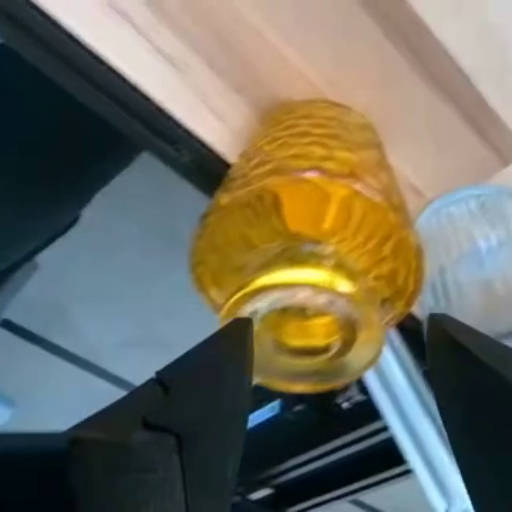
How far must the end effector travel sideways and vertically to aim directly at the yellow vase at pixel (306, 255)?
0.8 centimetres left, 1.6 centimetres up
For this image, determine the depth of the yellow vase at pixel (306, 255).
11.5 centimetres
